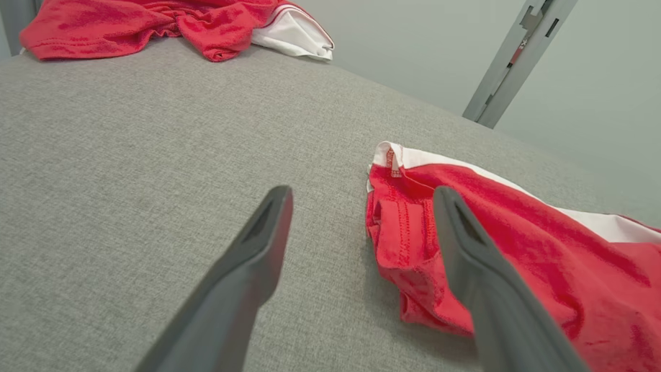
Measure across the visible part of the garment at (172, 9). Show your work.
Real size ≈ 26.1 cm
Endpoints: (41, 8), (303, 10)
Size in the image = sqrt((303 - 41)^2 + (10 - 8)^2) = 262 px
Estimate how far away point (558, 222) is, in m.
0.241
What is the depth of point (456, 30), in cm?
66.9
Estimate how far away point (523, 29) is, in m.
0.654
